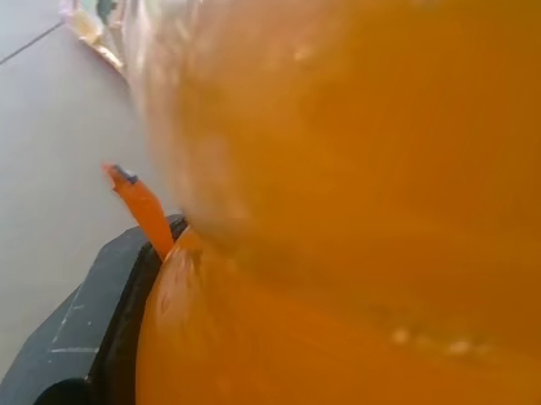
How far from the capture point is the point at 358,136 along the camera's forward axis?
72 millimetres

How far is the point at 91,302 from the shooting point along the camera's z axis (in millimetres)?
66

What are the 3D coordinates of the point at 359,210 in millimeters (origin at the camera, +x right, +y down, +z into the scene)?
(12, 1, 71)

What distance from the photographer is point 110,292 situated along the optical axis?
2.61 inches

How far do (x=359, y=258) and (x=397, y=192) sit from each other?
0.035 feet

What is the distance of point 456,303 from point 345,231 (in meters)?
0.017

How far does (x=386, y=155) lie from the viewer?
7.1 cm

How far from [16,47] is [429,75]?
23.9 centimetres

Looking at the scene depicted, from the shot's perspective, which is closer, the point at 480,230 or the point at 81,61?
the point at 480,230

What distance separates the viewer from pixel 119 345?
0.061 metres

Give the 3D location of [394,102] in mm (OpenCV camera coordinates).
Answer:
(18, -14, 72)

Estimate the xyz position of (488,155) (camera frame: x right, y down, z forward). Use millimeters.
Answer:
(30, -7, 70)

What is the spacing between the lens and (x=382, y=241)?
0.228 feet

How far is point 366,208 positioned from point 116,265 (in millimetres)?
35

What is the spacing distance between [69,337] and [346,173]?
0.041 m

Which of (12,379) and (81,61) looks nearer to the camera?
(12,379)

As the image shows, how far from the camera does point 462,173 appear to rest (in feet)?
0.228

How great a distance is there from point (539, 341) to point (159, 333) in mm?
48

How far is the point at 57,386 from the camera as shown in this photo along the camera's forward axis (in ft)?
0.186

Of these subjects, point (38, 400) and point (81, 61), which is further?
point (81, 61)

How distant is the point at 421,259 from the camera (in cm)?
6.7
